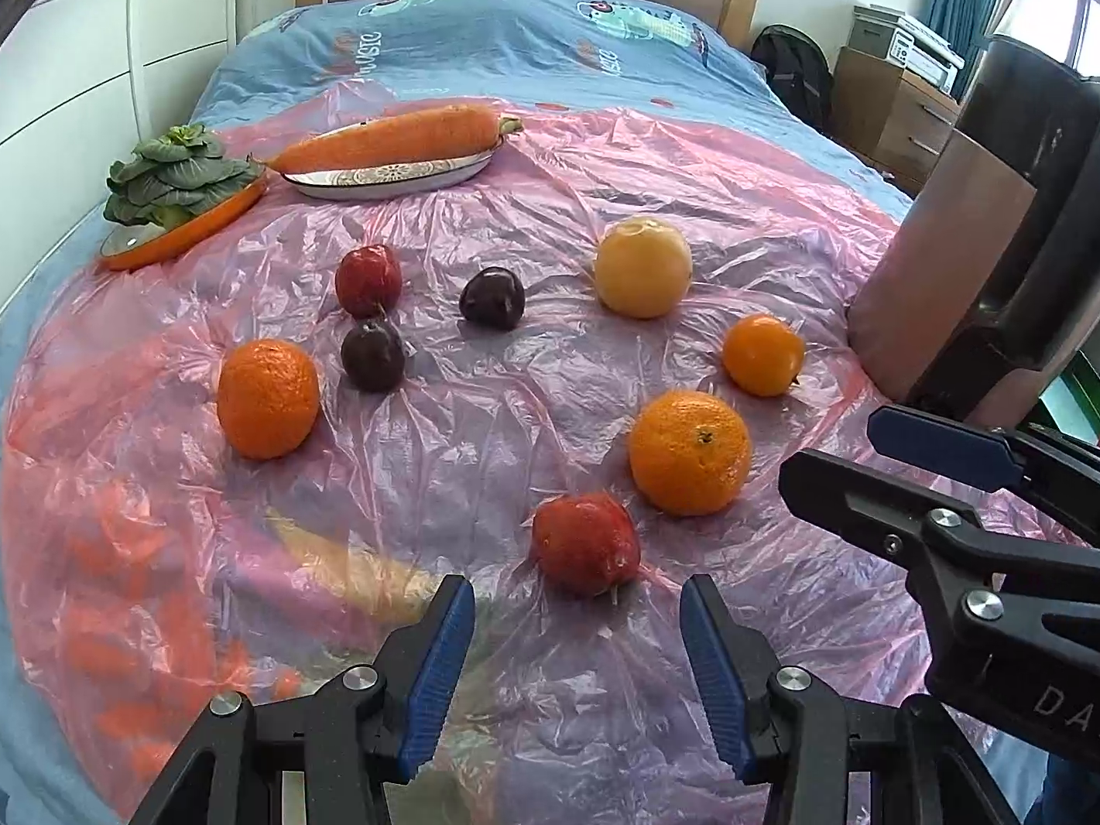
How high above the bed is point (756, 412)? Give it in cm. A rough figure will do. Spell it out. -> zero centimetres
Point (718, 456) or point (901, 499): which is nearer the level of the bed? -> point (718, 456)
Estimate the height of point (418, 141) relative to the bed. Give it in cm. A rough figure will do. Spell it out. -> two centimetres
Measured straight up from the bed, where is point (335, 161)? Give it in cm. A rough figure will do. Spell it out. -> two centimetres
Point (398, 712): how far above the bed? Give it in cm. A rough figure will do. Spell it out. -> five centimetres
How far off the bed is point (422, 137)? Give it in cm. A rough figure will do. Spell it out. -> three centimetres
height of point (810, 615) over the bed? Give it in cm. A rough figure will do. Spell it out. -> zero centimetres
